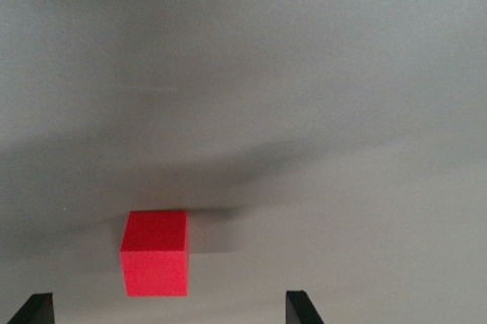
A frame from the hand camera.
For the fingers to line up with the red cube, the hand should shift 1 centimetre left.
Ignoring sideways offset, the red cube is ahead of the fingertips along the approach axis by 5 centimetres.
